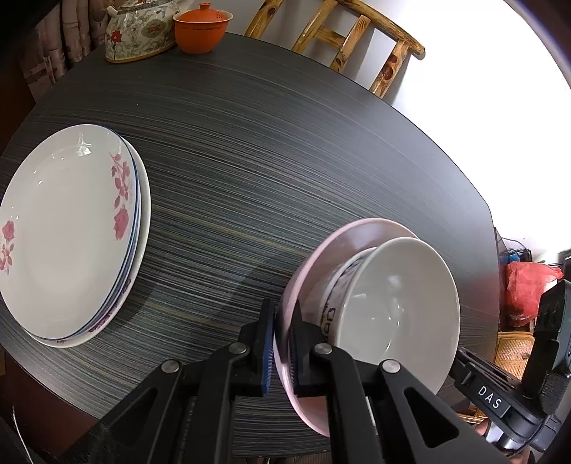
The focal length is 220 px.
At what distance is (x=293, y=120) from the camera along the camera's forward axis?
0.227 metres

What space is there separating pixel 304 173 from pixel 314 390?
0.192 metres

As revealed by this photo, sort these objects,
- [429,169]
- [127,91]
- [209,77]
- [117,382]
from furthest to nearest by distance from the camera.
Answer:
[429,169] → [209,77] → [127,91] → [117,382]

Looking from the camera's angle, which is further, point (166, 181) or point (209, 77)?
point (209, 77)

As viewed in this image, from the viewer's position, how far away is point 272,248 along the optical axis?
179 millimetres

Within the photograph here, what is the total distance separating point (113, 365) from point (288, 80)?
0.382 meters

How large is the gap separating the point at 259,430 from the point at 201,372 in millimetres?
131

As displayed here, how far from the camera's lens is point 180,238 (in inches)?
6.09

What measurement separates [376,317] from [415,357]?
0.161 feet

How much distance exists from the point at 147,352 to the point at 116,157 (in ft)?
0.480

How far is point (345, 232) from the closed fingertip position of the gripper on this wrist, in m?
0.057

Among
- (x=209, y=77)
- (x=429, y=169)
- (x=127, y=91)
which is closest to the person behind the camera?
(x=127, y=91)

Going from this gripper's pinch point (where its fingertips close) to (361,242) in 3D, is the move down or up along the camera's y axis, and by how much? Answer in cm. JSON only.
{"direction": "up", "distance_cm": 3.8}

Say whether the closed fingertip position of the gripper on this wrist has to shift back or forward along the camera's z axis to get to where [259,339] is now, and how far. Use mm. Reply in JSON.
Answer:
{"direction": "back", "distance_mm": 51}

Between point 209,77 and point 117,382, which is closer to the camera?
point 117,382

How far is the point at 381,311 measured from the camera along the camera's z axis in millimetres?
145

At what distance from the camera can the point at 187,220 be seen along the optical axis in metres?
0.160

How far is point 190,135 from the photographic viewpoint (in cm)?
17.8

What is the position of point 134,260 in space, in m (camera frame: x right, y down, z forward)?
(-0.092, 0.009, 0.114)

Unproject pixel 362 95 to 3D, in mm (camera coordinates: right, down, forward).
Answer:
(148, -278, 312)

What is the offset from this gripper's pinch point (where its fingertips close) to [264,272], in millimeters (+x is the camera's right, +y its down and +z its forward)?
(-13, -14, 41)

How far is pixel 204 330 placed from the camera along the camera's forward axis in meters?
0.145

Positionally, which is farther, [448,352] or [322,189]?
[322,189]

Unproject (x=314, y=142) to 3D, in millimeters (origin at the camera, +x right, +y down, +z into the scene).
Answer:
(37, -118, 227)

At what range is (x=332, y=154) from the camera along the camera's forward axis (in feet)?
0.761

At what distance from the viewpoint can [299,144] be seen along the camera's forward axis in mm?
218

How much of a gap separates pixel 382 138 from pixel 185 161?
0.284 meters
